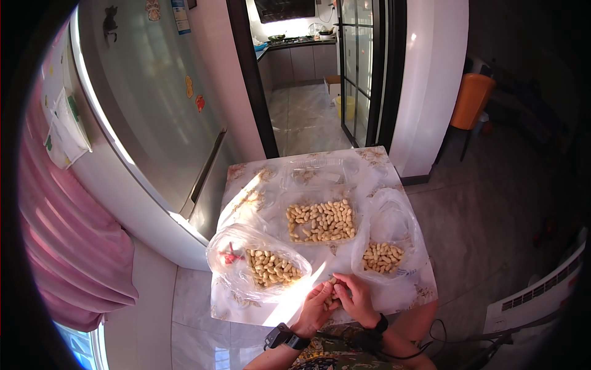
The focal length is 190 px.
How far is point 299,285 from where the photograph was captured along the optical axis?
0.416 meters

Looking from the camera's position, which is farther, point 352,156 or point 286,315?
point 352,156

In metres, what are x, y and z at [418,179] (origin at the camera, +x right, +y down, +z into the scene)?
(0.838, -0.014, 1.223)

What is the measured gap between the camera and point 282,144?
172.7cm

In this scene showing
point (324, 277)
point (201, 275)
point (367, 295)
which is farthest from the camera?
point (201, 275)

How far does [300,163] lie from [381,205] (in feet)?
1.116

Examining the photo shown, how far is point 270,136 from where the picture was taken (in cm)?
103.3

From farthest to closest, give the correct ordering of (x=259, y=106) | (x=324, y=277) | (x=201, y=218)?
(x=259, y=106)
(x=201, y=218)
(x=324, y=277)

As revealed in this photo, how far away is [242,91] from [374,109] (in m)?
0.743

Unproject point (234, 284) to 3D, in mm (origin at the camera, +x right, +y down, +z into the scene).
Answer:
(-182, 262, 400)

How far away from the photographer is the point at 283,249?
425mm

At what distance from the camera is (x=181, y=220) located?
48.0cm

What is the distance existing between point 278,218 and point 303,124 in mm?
1539

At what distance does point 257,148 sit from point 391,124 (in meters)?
0.802

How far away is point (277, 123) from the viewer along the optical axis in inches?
77.23

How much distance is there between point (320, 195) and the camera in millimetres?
605

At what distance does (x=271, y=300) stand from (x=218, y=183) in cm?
47.6

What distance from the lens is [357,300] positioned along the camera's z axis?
32.9 cm

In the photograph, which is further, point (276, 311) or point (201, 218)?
point (201, 218)

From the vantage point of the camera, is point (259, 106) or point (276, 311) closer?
point (276, 311)

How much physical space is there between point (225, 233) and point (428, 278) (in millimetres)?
535

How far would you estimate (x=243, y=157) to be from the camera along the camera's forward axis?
1.029 metres

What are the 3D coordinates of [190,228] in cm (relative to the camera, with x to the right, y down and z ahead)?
(-37.1, 15.2, 51.0)
